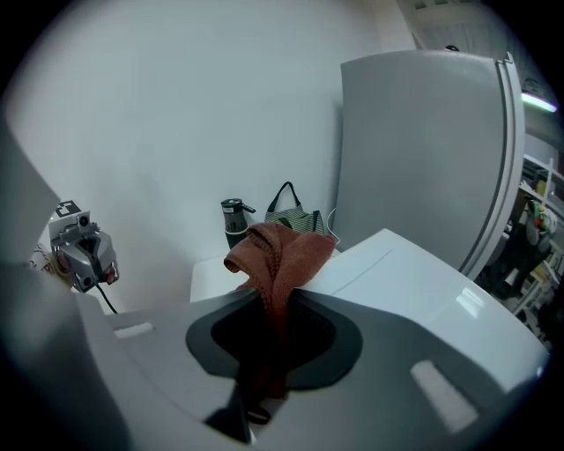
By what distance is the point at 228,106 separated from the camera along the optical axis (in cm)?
33.5

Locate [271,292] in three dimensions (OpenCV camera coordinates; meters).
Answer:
(-0.006, 0.050, 0.088)

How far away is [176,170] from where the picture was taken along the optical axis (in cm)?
35.7

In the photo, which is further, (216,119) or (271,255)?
(216,119)

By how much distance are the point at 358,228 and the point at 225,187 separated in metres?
0.519

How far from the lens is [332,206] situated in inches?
27.40

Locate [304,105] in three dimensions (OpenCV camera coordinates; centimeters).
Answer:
(9.4, -46.3, 41.9)

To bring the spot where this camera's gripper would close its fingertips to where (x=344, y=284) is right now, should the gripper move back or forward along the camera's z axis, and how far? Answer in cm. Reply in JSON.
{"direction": "forward", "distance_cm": 2.3}

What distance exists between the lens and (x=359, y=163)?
394 millimetres

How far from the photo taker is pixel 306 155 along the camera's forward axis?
51.6 centimetres

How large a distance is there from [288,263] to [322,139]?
596 mm

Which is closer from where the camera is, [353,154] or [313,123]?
[353,154]

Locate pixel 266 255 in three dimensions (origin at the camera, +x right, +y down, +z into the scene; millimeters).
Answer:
(-11, 27, 104)

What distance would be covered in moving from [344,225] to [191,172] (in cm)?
60.2

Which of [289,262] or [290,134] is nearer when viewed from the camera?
[289,262]

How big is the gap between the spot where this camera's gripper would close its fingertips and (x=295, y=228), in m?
0.354

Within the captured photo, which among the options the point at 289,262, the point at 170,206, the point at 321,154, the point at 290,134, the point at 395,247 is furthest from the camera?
the point at 321,154

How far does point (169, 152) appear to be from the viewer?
1.064 feet

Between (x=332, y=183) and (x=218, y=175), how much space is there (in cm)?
52.0

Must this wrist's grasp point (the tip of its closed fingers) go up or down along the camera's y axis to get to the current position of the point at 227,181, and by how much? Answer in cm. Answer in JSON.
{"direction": "up", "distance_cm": 20.1}

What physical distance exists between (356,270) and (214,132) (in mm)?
513

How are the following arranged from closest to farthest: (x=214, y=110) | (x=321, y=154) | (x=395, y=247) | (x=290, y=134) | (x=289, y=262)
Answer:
(x=289, y=262), (x=395, y=247), (x=214, y=110), (x=290, y=134), (x=321, y=154)

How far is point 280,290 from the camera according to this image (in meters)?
0.088

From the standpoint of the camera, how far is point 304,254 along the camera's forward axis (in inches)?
4.03

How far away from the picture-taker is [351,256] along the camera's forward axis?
0.547 feet

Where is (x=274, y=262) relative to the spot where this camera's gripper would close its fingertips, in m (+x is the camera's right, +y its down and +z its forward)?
(0.002, -0.022, -0.006)

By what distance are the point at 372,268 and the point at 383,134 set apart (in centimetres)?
40.4
